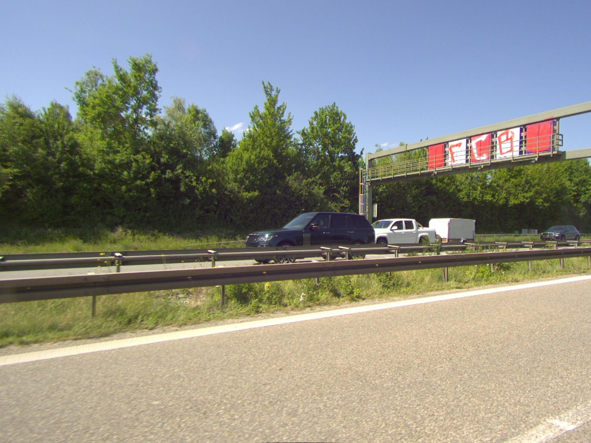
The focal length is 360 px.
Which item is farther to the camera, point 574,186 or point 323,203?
point 574,186

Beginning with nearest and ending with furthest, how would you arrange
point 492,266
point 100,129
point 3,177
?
point 492,266
point 3,177
point 100,129

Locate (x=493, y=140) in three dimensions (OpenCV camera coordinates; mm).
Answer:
(13004, -5109, 23594)

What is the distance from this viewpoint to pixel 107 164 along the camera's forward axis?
26.7m

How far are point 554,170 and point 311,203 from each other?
137ft

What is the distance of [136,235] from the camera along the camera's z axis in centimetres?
2639

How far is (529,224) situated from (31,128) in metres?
56.8

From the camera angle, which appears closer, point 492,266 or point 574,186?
point 492,266

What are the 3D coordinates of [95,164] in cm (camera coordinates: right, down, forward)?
(-1413, -384, 2601)

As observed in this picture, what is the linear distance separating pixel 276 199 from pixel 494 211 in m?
31.6

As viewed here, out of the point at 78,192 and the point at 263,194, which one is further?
the point at 263,194

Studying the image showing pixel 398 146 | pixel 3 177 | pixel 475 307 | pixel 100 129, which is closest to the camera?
pixel 475 307

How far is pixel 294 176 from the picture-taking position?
34.1 metres

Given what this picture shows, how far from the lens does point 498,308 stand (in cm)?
608

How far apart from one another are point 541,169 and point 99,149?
57.6m

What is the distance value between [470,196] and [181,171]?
34.5m

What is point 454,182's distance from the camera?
148 feet

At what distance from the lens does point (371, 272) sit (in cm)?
857

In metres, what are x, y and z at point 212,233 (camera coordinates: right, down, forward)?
(-6.65, 0.89, 29.16)

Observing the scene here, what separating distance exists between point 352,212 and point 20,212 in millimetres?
26295

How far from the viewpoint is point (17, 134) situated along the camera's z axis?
82.2 ft

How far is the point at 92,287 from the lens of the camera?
206 inches

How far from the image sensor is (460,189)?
43.5m
